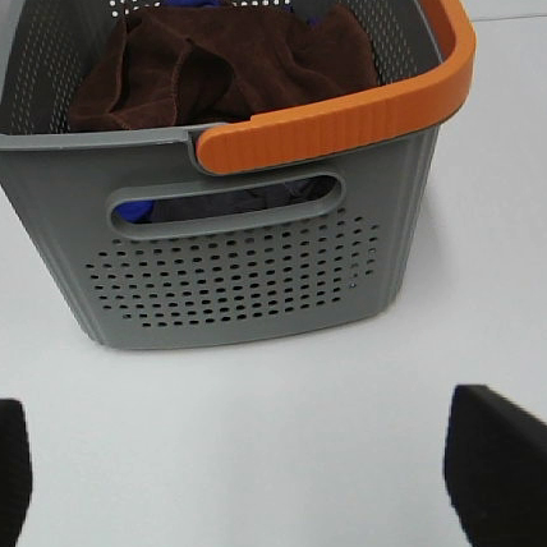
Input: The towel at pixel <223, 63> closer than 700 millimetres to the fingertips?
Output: Yes
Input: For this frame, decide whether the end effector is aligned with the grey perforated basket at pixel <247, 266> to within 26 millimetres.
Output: No
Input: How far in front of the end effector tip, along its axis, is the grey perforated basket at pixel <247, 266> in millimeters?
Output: Around 238 millimetres
